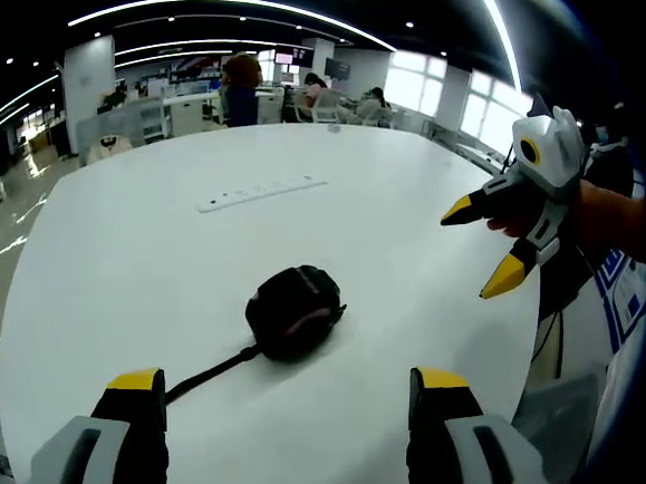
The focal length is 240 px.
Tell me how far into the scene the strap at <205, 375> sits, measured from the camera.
7 in.
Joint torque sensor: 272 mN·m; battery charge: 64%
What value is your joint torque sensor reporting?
My joint torque sensor is reporting 272 mN·m.
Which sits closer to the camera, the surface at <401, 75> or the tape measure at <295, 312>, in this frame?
The tape measure at <295, 312>.
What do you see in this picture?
A rounded black object with a strap lies on a white table in an office, with a white power strip behind it, a second yellow-tipped gripper held at the right, and people in the background.
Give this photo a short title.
Black object on a white table
